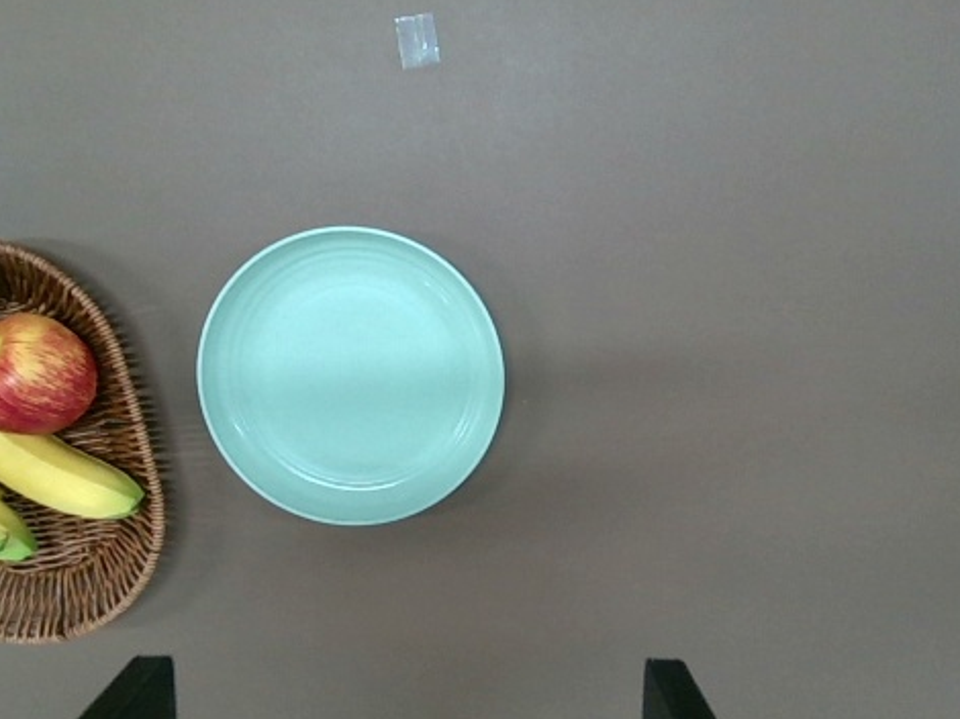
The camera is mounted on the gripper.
what's the side-to-side gap from the fingers to the pale mint plate at (348, 362)
In millimetres, please.
Left: 66 mm

How far ahead of your fingertips is the pale mint plate at (348, 362), counting only the way the gripper faces? In millimetres, please.
About 370 mm

by how far is the pale mint plate at (348, 362) above or below the gripper axis in the wrist cam image
In millimetres, please.
Up: 39 mm

